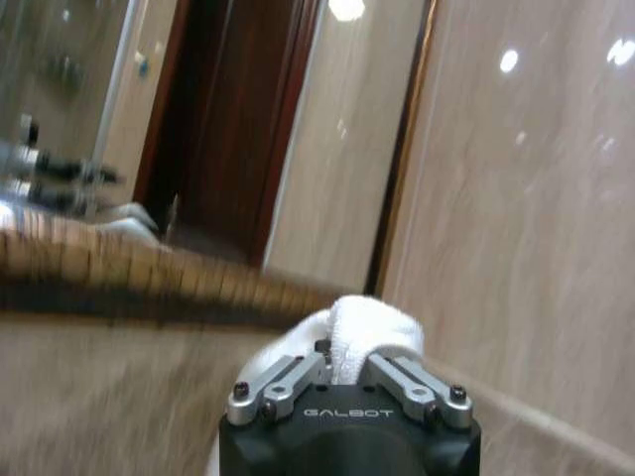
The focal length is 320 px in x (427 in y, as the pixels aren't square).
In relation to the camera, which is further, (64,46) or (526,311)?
(64,46)

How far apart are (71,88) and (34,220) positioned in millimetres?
2296

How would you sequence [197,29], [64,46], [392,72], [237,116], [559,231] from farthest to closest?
[64,46] → [197,29] → [237,116] → [392,72] → [559,231]

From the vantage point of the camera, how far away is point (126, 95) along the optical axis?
4.638 feet

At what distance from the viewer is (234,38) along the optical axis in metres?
1.27

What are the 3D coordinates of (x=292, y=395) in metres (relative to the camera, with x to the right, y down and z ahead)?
(-0.012, 0.045, 0.127)

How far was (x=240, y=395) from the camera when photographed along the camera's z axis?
0.13 m

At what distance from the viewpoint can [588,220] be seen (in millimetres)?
490

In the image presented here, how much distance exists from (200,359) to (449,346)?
1.443 ft

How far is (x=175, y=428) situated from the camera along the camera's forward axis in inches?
10.86

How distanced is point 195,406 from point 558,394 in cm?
49.8

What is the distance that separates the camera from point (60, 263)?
187mm

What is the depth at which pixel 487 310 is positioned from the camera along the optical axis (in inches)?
21.45

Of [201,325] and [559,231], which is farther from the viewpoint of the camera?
[559,231]

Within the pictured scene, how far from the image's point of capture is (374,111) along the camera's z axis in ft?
2.42

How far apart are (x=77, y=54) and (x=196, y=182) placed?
1318 millimetres

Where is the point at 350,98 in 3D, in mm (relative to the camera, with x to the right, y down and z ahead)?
(68, -259, 779)

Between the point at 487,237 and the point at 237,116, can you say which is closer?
the point at 487,237

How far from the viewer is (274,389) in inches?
5.14

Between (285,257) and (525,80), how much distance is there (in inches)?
22.05

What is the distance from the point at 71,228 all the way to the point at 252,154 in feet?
2.92

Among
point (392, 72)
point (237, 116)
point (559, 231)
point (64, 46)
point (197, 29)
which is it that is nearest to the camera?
point (559, 231)

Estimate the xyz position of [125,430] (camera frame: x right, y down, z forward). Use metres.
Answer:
(-0.149, 0.107, 0.242)
